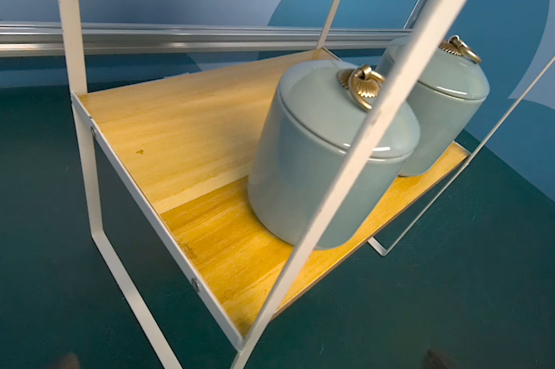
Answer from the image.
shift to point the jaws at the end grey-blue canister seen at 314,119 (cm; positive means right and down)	(2.9, -3.4)
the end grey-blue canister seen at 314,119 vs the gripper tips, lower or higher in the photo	higher
